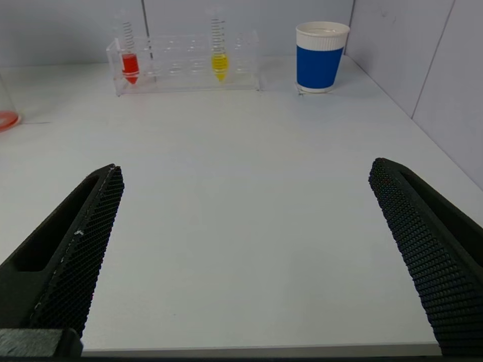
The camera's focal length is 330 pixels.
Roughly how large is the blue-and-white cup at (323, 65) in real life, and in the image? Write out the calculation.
True size ≈ 11.1 cm
Edge pixels: (323, 21), (323, 92)
Size in pixels = 92 − 21 = 71 px
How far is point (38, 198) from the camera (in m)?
0.340
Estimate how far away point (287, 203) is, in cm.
31.9
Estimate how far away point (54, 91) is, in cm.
56.7
